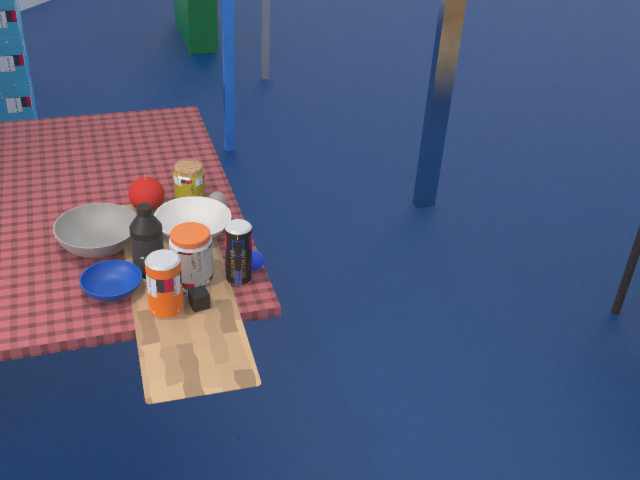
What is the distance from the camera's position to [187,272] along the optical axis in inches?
61.77

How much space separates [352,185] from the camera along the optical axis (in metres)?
3.216

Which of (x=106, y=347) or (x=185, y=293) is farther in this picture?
(x=106, y=347)

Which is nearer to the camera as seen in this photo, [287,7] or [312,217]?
[312,217]

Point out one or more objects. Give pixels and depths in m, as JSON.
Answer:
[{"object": "jar", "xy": [193, 253], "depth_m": 1.544}]

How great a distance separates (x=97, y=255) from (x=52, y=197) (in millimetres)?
319

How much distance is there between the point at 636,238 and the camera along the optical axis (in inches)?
96.16

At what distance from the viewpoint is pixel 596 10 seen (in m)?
5.305

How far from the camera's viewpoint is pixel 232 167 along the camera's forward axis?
3.289 m

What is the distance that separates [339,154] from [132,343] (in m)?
1.417

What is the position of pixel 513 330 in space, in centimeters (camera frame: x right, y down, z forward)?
(61.7, 28.8, 251.2)

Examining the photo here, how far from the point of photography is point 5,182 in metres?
1.904

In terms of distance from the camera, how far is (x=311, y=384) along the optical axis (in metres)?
2.269

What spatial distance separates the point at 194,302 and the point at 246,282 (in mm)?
132

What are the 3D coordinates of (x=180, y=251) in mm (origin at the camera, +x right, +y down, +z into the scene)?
(-273, 23, 1544)

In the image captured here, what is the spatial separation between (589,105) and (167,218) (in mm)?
2876

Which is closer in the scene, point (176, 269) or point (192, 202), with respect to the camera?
point (176, 269)

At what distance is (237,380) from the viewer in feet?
4.562
